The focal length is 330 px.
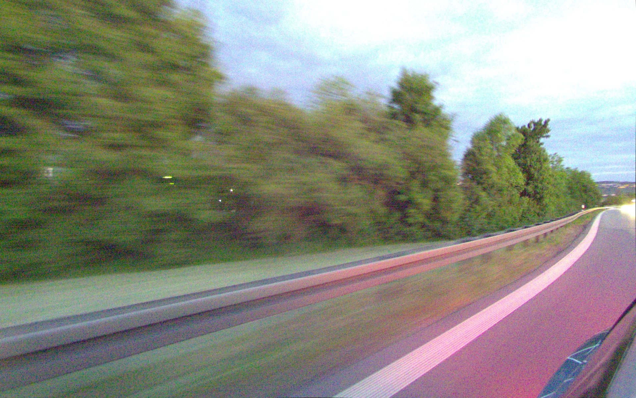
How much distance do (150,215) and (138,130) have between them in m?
4.10

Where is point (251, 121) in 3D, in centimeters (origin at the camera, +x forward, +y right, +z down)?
(1182, -222, -253)

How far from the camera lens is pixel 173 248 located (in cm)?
1194

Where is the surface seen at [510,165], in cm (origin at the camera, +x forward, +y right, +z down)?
(2578, 1543, -228)

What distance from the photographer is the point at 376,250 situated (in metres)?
13.4

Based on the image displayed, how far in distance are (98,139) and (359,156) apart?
353 inches

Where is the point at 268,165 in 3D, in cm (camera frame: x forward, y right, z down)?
(1218, -167, -108)

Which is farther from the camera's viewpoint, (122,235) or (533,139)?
(533,139)

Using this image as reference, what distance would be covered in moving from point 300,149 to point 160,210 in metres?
5.86

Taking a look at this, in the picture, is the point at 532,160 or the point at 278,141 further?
the point at 532,160

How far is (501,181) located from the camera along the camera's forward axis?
20964mm

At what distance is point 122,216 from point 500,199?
20.6 metres

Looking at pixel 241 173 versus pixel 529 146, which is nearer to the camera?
pixel 241 173

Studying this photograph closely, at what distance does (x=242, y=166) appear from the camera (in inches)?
439

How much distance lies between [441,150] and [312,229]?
7372 mm

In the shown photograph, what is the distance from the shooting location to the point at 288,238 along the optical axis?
48.1 ft

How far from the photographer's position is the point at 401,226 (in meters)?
16.1

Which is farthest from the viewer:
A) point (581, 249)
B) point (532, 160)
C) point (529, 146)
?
point (529, 146)

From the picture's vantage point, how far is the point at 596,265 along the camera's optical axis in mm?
7495

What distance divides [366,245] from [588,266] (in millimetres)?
8697

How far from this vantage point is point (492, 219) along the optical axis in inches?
824

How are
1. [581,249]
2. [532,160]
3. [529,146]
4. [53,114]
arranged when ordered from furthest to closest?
[529,146]
[532,160]
[53,114]
[581,249]

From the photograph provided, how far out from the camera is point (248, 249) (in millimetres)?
12656
